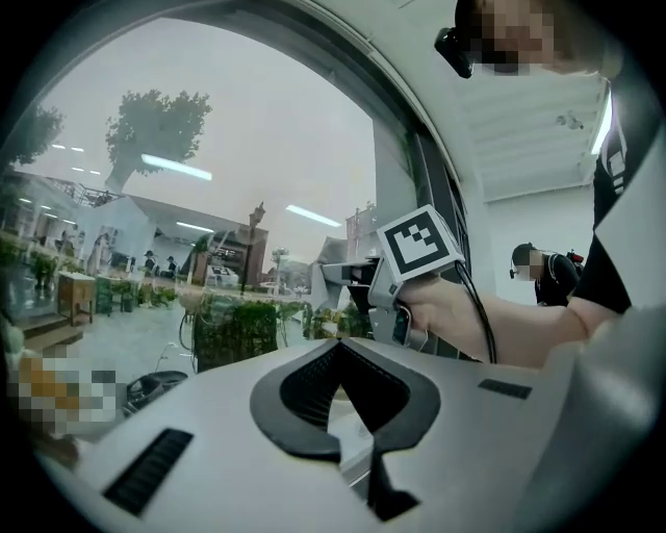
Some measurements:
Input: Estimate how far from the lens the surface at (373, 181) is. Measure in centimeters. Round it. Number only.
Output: 79
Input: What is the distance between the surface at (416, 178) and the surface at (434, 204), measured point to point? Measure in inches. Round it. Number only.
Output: 11
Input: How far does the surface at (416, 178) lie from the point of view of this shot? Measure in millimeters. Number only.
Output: 985
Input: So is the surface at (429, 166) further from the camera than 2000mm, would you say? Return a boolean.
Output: false
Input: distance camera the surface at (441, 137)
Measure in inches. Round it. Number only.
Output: 40
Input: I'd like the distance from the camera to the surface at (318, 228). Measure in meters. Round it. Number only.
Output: 0.59
